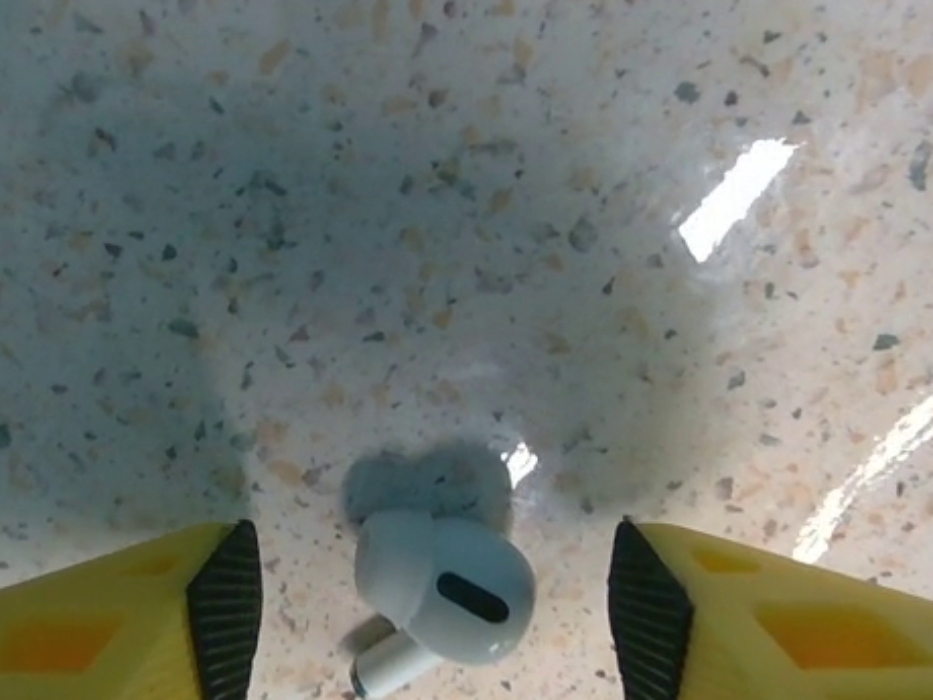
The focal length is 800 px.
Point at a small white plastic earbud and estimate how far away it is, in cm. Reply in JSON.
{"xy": [449, 583], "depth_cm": 8.9}
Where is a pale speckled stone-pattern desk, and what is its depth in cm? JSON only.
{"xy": [380, 78], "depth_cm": 7.8}
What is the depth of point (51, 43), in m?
0.075
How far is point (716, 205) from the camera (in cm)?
8.5
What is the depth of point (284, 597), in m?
0.103
